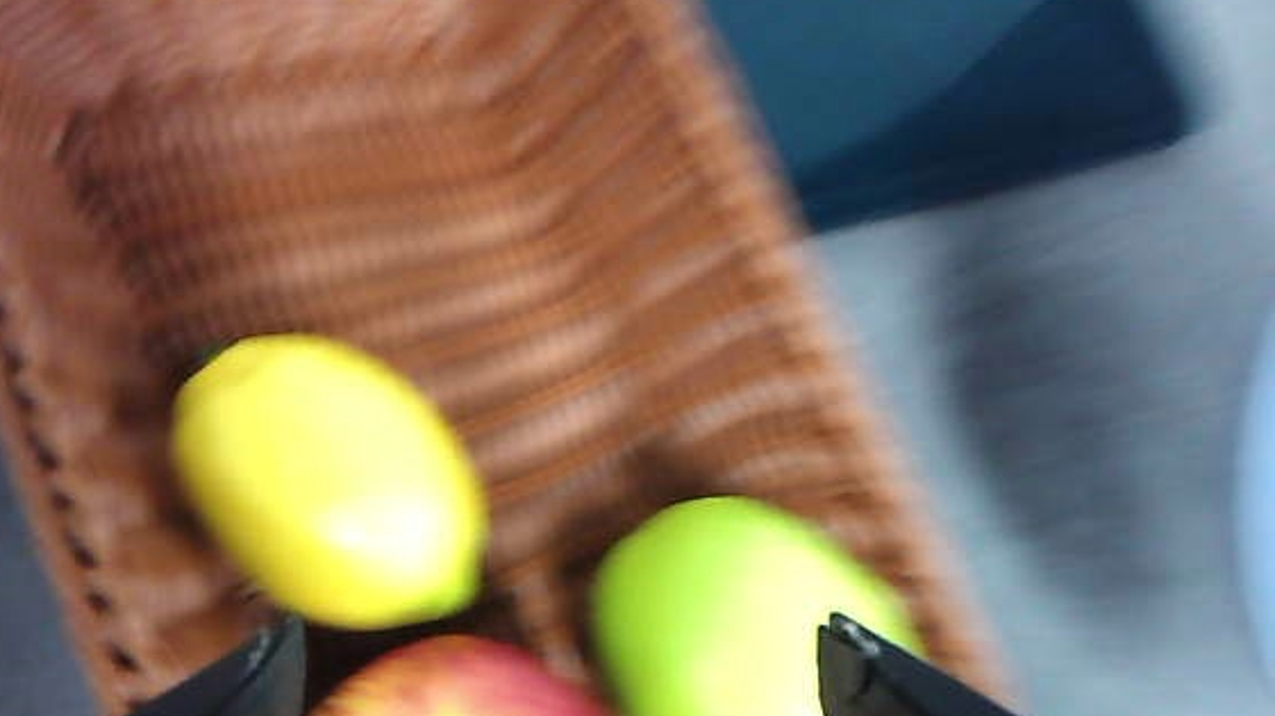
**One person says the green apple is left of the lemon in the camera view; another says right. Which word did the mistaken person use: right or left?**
left

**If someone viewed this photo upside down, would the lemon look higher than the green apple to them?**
no

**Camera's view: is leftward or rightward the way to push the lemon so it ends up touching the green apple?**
rightward

